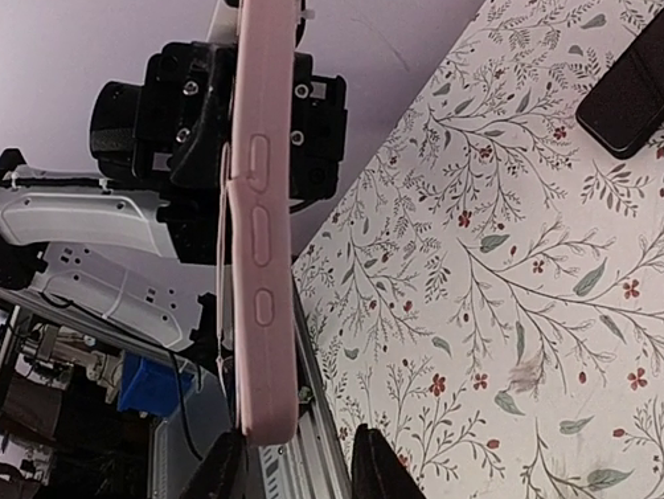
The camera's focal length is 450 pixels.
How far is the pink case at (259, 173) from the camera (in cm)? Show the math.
Physical size ≈ 1.1 cm
Opposite edges: (232, 173), (287, 174)
Size in the image = √((287 - 232)² + (174 - 173)²) = 55 px
Distance = focal length × physical size / size in the image = 450 × 1.1 / 55 = 9.0 cm
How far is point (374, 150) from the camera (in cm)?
70.2
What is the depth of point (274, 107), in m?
0.090
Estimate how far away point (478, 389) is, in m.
0.323
